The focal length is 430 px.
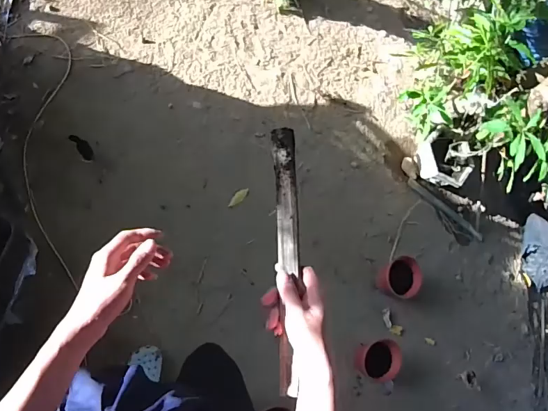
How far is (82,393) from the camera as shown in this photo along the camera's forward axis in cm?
52.1

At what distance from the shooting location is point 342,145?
5.891ft

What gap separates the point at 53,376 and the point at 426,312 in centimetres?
157.6

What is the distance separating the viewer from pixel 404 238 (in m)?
1.740

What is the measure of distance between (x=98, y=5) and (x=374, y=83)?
1.323 m

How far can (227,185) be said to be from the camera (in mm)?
1646

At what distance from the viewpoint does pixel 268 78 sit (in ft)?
5.874

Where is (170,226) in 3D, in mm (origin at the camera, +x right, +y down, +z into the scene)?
(-372, 77, 1516)

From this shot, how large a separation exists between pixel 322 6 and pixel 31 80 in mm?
1468

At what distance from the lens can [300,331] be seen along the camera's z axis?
1.686 feet

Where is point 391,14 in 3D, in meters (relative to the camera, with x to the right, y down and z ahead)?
(0.636, -0.965, 2.008)

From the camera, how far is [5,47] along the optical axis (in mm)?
1505

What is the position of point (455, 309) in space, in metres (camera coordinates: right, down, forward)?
(0.802, 0.456, 1.729)

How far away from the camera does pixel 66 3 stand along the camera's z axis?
1.646 metres

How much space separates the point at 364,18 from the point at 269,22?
0.544 metres

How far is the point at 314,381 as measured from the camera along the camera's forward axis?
49.4 centimetres

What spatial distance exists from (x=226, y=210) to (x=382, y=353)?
789 millimetres
